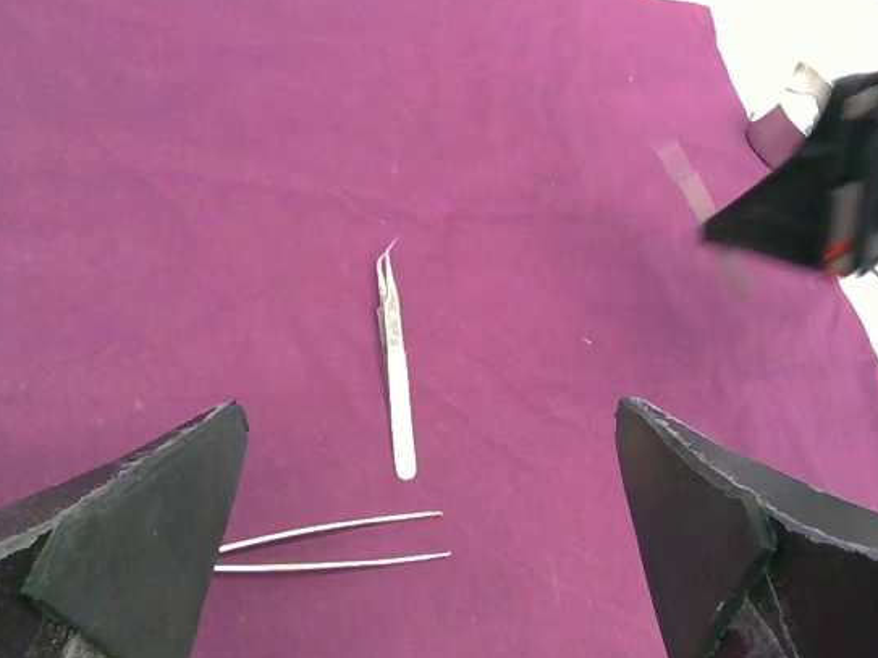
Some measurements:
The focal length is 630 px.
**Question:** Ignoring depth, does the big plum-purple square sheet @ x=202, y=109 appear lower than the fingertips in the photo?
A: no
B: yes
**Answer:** A

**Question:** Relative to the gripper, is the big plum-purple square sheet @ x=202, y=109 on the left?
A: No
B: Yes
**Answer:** B

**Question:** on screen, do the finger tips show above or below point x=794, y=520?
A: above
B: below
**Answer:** A

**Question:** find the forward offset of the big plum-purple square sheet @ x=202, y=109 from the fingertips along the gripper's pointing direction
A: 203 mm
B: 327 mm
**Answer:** A

